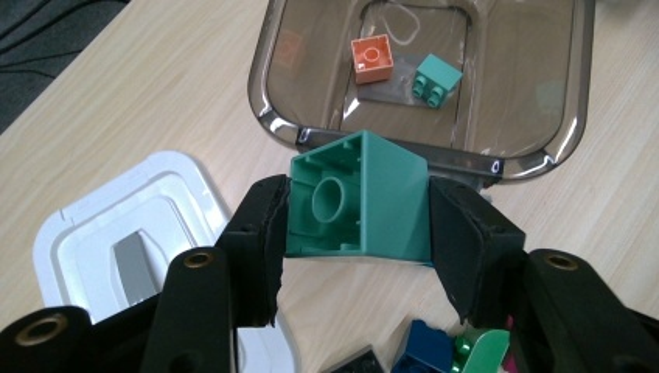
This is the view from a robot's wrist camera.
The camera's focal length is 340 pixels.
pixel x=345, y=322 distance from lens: 265 millimeters.
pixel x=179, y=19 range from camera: 354 millimeters.
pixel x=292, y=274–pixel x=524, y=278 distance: 227 millimeters.
